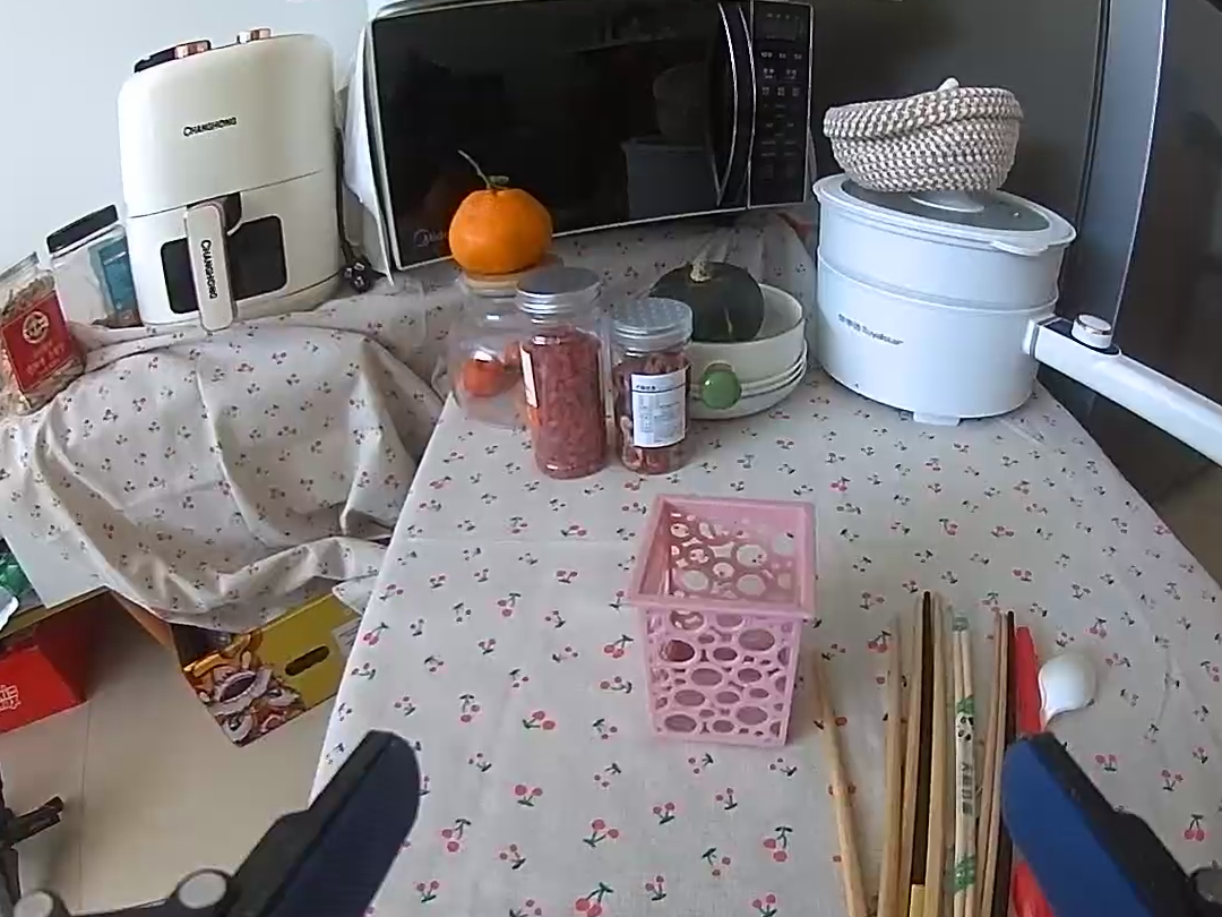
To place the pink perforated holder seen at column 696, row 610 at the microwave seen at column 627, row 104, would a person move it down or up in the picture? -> up
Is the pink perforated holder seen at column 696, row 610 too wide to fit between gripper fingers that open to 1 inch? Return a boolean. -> True
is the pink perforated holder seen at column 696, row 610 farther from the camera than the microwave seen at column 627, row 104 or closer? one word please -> closer
